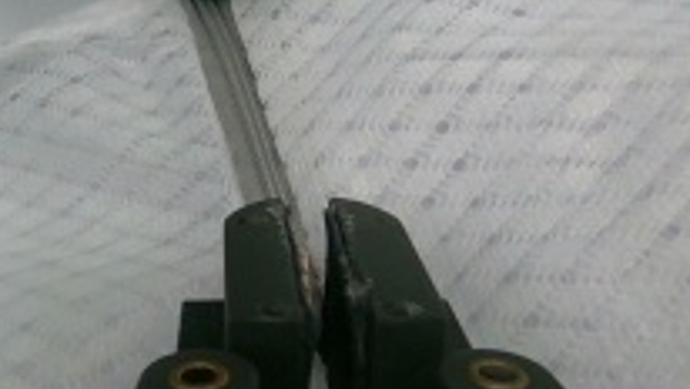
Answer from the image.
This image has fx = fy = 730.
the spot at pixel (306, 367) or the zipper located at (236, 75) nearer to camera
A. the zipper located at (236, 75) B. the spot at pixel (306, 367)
B
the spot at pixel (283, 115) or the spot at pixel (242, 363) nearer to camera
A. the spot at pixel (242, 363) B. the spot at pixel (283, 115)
A
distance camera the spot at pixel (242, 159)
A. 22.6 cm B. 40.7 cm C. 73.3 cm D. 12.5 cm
D
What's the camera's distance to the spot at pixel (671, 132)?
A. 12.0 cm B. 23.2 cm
A
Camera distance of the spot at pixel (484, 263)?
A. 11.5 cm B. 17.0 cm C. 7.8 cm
A
